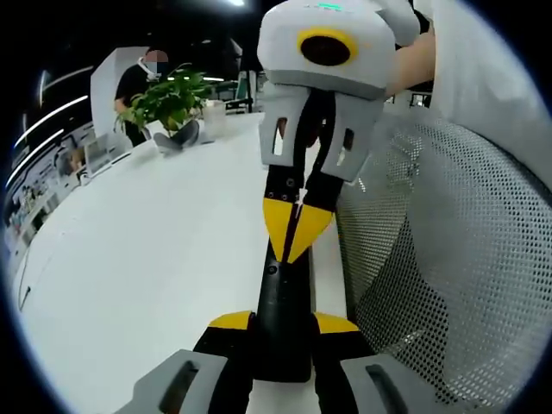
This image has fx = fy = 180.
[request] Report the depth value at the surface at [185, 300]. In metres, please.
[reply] 0.132 m
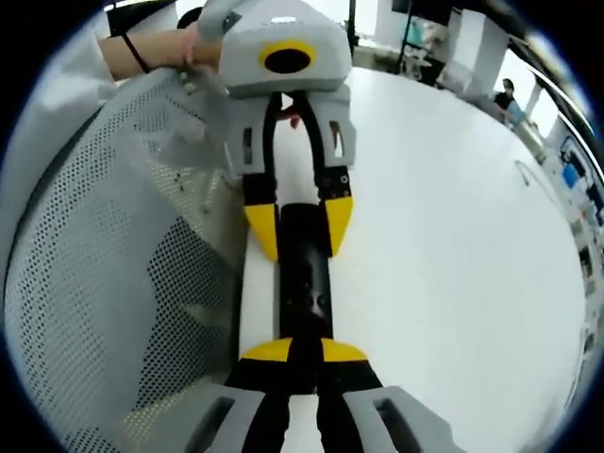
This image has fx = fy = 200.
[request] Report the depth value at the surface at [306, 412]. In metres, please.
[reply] 0.109 m
